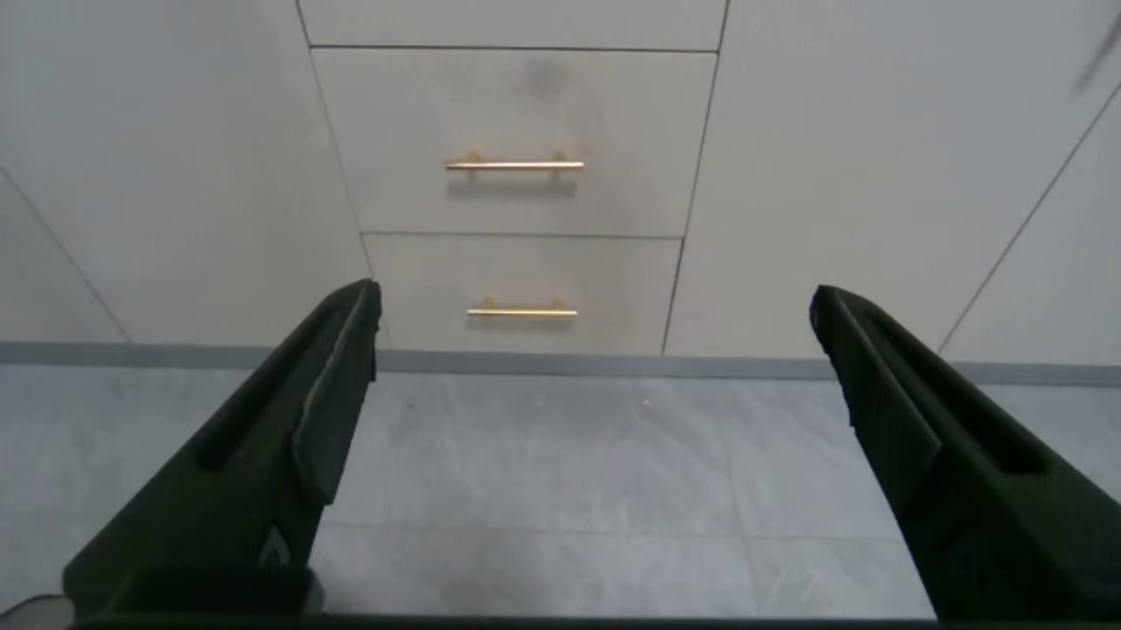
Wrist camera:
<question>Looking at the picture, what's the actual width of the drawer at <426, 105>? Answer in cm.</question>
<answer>Roughly 20.6 centimeters</answer>
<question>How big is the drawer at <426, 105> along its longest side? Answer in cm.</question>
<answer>Roughly 38.8 centimeters</answer>
